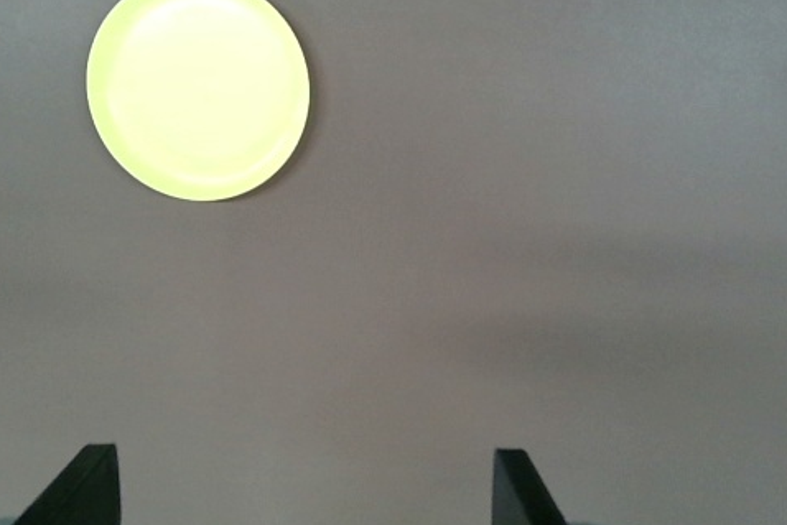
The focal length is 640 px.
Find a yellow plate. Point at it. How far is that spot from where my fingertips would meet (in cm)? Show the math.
Where the fingertips would meet: at (312, 464), depth ≈ 16.4 cm
Yellow plate: at (198, 83), depth ≈ 53.9 cm
Forward = object depth − fingertip depth = 53.9 − 16.4 = 37.5 cm
Right of the fingertips ≈ -12.2 cm
Down from the fingertips ≈ -18.7 cm
Distance = √(forward² + right² + down²) = √(37.5² + (-12.2)² + (-18.7)²) = 43.6 cm
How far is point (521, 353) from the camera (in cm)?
59.5
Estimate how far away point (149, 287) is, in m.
0.582
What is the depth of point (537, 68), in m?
0.537
